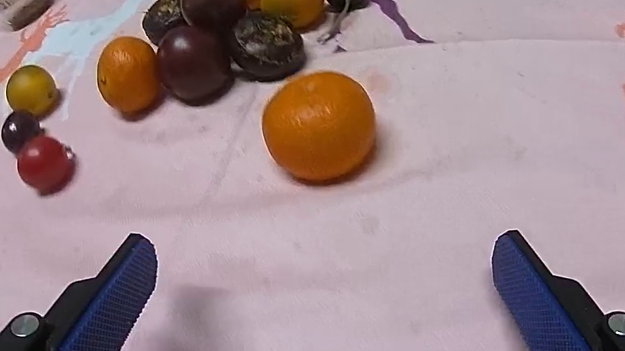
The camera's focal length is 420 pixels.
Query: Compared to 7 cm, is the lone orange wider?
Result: no
